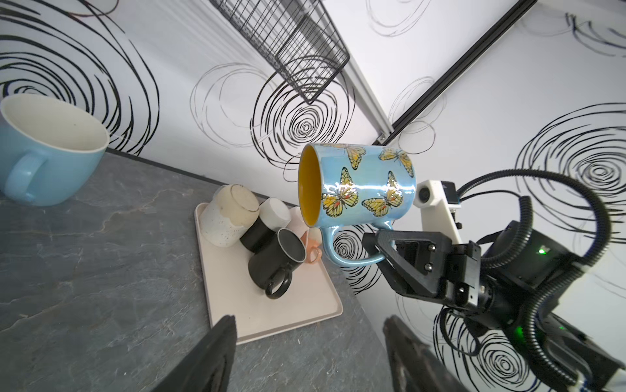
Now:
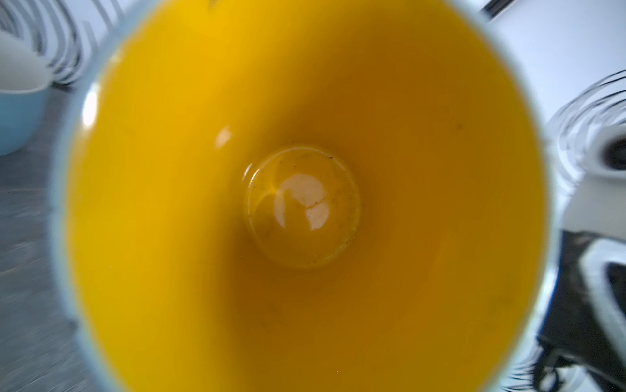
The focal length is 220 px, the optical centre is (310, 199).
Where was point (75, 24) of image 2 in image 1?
[121, 99]
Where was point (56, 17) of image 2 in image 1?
[107, 94]
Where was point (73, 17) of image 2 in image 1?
[120, 93]
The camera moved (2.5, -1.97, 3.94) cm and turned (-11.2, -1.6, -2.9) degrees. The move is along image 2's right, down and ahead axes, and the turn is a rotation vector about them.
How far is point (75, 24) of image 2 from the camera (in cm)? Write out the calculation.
Same point in image 1: (121, 99)
Lens distortion: small, but non-square pixels can throw off triangulation
Depth by eye ≈ 32.1 cm
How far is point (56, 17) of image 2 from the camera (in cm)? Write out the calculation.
Same point in image 1: (107, 94)
Lens distortion: small, but non-square pixels can throw off triangulation
Depth by eye ≈ 30.7 cm
